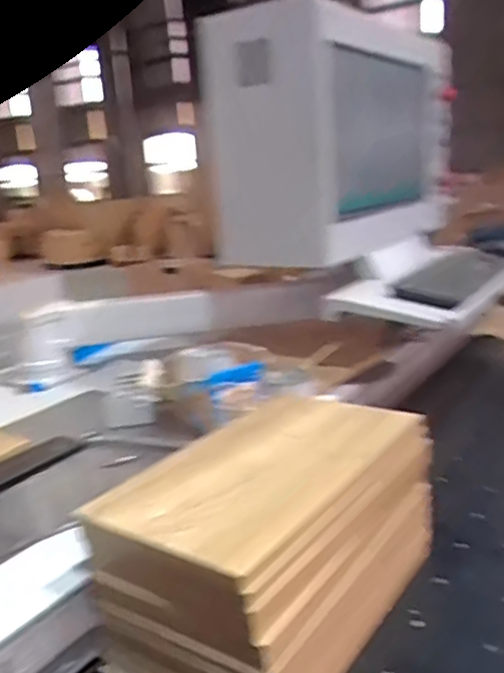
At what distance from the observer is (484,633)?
648 mm

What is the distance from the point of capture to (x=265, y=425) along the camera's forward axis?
2.384ft

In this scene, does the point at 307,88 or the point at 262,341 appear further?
the point at 262,341

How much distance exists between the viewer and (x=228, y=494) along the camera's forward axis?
59.9 centimetres

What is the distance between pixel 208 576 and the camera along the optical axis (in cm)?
48.2

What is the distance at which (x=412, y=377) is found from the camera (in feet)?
3.791

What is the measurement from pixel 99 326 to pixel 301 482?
4.507 ft

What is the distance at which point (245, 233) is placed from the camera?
1208mm

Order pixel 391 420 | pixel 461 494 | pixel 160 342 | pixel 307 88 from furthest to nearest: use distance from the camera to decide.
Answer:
pixel 160 342 > pixel 307 88 > pixel 461 494 > pixel 391 420

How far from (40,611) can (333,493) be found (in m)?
0.294

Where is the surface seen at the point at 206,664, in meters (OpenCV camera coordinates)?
(-0.038, 0.274, 0.522)

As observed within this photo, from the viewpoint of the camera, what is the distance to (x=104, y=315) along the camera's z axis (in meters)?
1.880

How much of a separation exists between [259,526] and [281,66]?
28.19 inches

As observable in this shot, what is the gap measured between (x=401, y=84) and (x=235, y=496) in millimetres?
882

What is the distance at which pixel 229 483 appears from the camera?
2.023 feet

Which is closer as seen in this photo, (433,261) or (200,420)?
(200,420)

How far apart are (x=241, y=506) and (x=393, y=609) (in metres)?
0.241

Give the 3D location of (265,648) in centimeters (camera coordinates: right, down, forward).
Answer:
(1.0, 24.2, 48.7)

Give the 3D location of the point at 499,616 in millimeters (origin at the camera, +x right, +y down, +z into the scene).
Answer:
(263, 297, 672)

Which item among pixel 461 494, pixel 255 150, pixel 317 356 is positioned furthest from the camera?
pixel 317 356

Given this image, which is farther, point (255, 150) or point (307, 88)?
point (255, 150)

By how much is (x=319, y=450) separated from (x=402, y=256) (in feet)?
2.264

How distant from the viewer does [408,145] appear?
1.254 m
